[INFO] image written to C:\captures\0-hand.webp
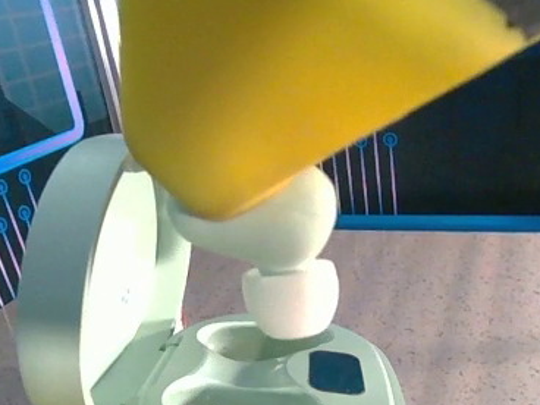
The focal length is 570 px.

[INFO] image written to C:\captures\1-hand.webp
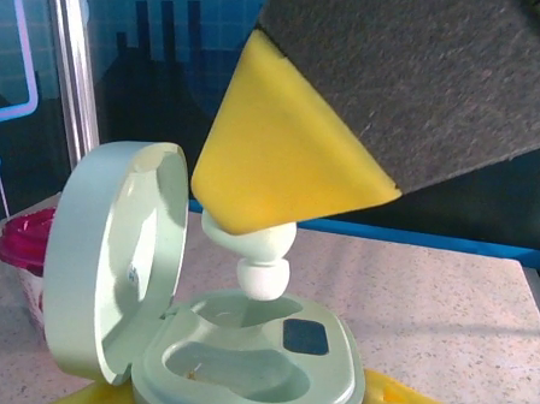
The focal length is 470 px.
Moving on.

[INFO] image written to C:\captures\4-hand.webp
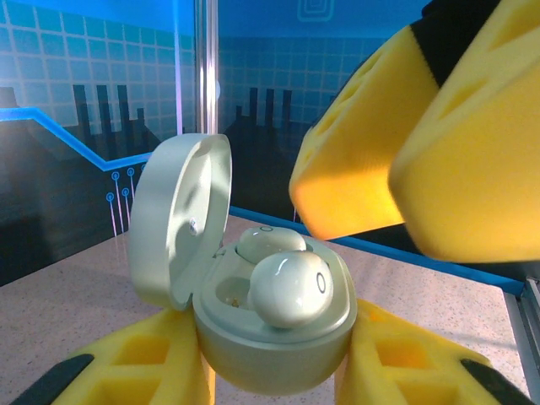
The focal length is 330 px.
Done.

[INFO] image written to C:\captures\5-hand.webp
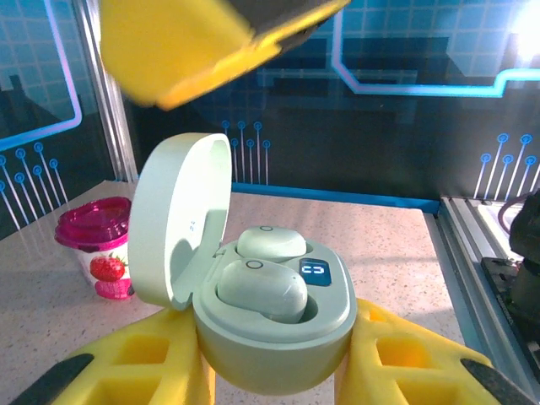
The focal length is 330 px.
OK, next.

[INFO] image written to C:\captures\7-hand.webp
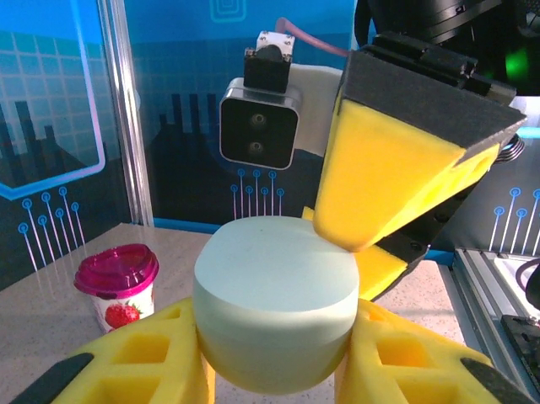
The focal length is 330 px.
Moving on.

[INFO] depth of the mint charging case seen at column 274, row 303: 6.6 centimetres
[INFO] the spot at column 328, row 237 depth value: 9.1 centimetres
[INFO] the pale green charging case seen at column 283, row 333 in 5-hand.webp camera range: 6.3 centimetres
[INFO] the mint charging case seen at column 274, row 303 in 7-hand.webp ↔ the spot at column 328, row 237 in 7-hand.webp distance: 3.1 centimetres
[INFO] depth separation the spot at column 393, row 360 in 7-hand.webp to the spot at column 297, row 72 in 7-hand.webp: 9.9 centimetres
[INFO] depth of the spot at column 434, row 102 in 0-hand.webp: 66.1 centimetres
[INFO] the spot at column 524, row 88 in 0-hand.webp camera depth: 61.8 centimetres
